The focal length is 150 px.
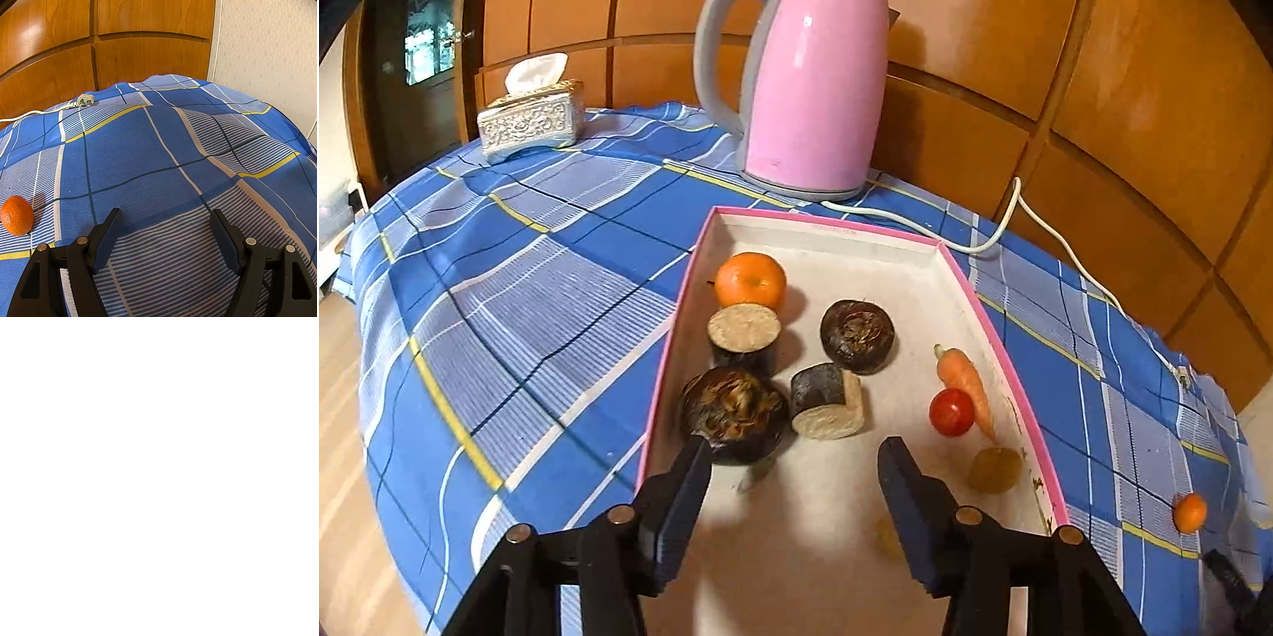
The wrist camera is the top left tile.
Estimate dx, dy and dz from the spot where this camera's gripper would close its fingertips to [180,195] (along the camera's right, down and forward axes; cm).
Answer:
(1.1, -1.3, 0.6)

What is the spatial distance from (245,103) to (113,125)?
33.0cm

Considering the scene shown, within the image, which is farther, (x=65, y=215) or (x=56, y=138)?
(x=56, y=138)

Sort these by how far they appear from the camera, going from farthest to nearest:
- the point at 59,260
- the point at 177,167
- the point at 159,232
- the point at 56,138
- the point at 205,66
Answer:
the point at 205,66 → the point at 56,138 → the point at 177,167 → the point at 159,232 → the point at 59,260

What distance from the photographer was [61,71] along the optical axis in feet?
0.946

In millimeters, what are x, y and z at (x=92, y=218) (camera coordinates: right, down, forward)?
(-58, 50, 113)

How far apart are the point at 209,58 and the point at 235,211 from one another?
56.0cm

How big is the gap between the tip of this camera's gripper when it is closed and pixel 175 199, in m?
0.013

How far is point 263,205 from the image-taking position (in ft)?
0.334

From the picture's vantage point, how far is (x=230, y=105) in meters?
0.305

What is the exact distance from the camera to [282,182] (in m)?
0.136

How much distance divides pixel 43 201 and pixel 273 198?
230 millimetres

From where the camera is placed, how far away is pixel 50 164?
16.1 centimetres

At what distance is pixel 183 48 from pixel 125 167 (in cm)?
45.8

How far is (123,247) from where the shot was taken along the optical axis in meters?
0.096

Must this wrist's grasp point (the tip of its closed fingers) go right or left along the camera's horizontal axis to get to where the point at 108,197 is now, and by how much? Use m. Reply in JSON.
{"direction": "left", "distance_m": 0.054}

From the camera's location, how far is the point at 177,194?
0.133 metres

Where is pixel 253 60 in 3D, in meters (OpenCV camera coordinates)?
(0.273, -0.299, 0.305)

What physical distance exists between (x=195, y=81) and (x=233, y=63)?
0.163 m

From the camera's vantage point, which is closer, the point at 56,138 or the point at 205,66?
the point at 56,138

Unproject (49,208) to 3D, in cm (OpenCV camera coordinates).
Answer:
(-10.9, 4.7, 11.4)

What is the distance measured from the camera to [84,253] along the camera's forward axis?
60 millimetres

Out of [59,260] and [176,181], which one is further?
[176,181]

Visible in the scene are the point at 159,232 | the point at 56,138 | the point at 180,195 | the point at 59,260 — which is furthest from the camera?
the point at 56,138

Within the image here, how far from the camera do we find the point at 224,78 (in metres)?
0.437

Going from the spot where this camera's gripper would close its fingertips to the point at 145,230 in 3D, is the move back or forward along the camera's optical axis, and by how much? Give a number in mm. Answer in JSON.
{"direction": "back", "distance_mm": 19}

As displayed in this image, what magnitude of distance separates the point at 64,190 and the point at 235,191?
6.81 inches
